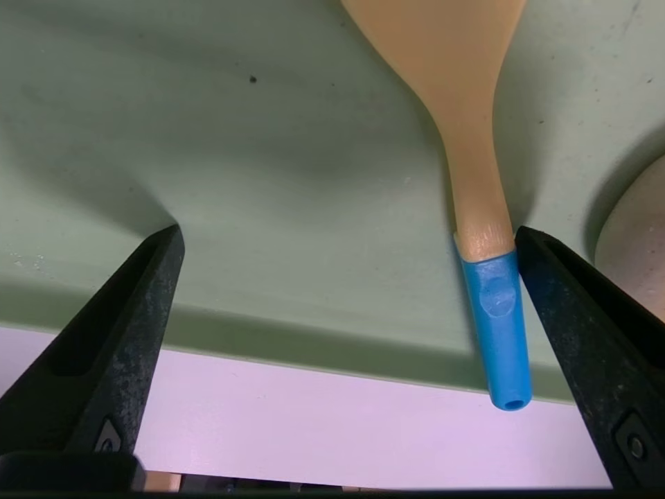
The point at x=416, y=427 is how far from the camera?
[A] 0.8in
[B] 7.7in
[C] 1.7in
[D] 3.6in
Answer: B
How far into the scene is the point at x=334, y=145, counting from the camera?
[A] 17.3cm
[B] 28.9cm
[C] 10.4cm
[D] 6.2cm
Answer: C
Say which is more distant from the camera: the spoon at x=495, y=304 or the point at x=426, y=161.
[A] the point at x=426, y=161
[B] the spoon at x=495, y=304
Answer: B
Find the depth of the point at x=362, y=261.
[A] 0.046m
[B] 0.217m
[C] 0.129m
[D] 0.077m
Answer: C
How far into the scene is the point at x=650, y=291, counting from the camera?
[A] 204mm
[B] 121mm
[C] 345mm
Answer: B
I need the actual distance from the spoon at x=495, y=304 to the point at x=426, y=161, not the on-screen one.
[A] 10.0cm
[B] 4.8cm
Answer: B
